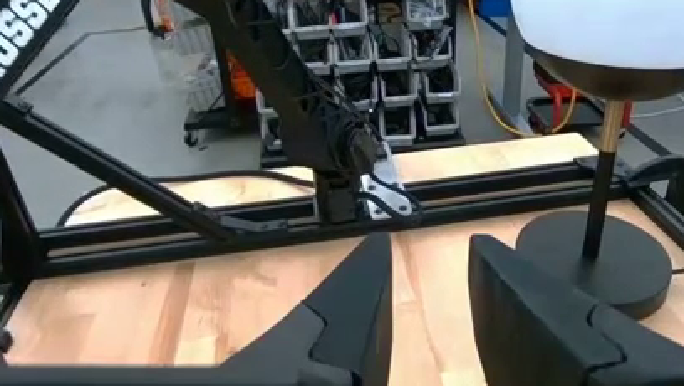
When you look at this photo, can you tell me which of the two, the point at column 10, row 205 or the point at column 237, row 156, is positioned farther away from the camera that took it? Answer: the point at column 237, row 156
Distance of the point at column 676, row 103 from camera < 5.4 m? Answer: yes
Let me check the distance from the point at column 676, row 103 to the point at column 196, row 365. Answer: 2.955 m
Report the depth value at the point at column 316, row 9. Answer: 2.037 m
